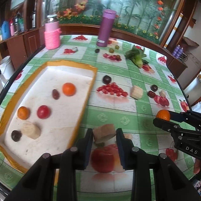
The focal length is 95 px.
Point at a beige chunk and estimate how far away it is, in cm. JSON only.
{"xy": [104, 134], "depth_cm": 10.6}
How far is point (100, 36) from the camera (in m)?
0.394
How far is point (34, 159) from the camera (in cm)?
13.3
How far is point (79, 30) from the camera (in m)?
0.884
